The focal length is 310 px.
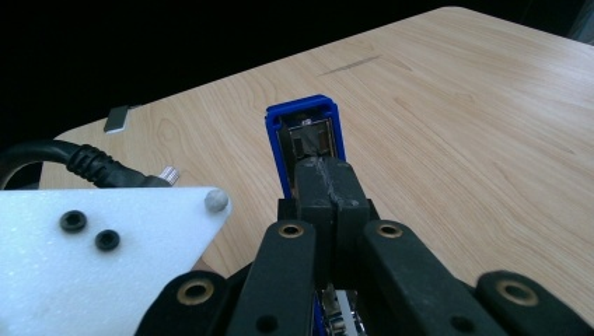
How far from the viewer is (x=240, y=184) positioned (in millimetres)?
255

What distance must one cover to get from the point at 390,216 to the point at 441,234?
3.5cm

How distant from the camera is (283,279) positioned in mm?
56

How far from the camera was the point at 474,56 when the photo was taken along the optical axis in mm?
360

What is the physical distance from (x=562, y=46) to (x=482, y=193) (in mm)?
272

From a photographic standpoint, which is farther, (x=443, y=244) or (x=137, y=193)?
(x=443, y=244)

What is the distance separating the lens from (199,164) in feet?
0.913

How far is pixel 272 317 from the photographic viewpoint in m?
0.049

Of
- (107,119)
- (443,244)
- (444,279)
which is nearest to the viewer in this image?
(444,279)

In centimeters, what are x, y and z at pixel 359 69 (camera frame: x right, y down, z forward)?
(7.6, -11.9, 36.8)

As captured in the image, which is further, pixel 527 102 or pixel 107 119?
pixel 107 119

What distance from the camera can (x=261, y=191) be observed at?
0.248 metres

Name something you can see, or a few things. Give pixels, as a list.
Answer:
- blue lid (301, 116)

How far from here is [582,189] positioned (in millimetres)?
215

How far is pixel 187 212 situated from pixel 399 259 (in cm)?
4.7

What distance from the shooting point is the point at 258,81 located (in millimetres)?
374

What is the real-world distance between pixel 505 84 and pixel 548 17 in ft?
3.793

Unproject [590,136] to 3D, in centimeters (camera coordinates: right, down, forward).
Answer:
(24.2, -2.6, 25.0)
